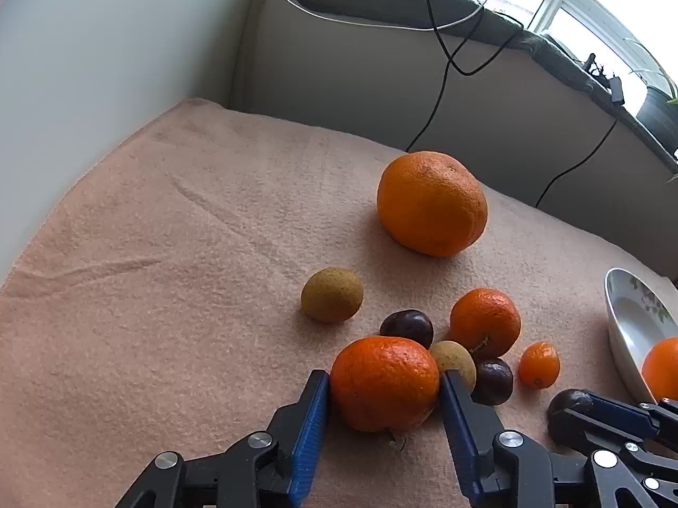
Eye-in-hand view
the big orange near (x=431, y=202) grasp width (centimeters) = 7
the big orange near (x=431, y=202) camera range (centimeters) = 17
